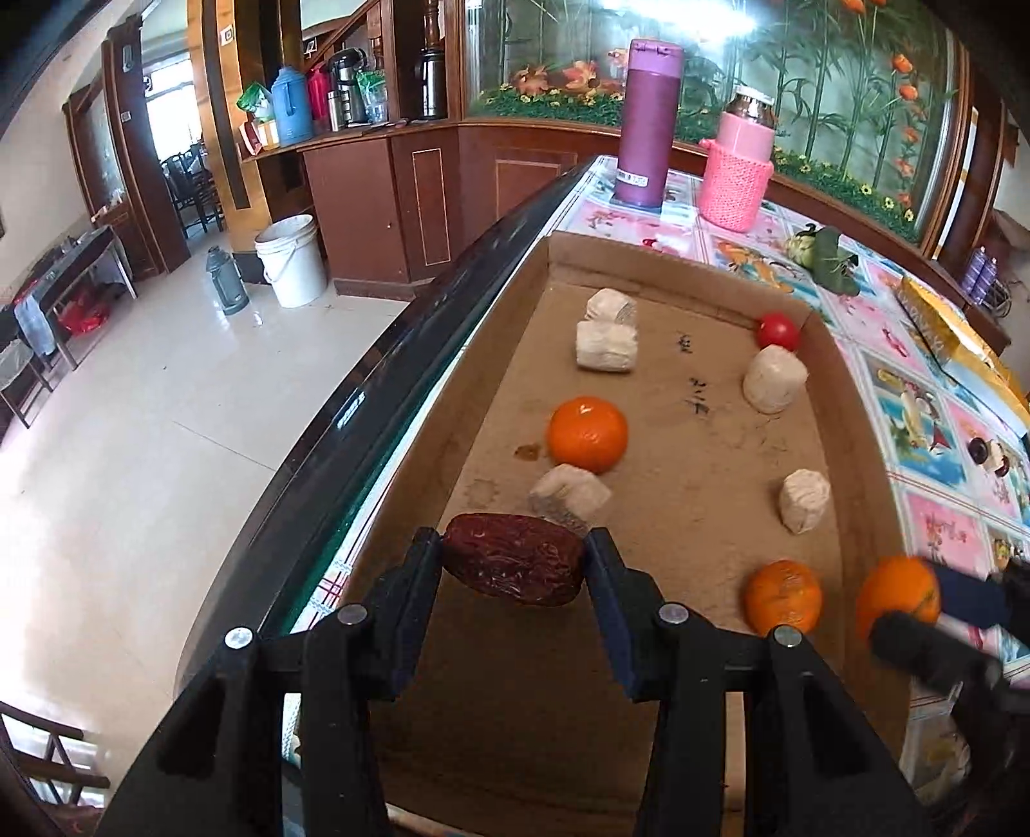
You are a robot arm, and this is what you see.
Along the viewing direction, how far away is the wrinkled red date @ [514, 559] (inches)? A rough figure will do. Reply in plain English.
The wrinkled red date @ [514, 559] is at a depth of 4 in.
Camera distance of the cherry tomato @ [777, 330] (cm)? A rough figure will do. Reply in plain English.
The distance from the camera to the cherry tomato @ [777, 330] is 22 cm.
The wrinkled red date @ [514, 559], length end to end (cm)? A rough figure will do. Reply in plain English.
End to end, the wrinkled red date @ [514, 559] spans about 4 cm.
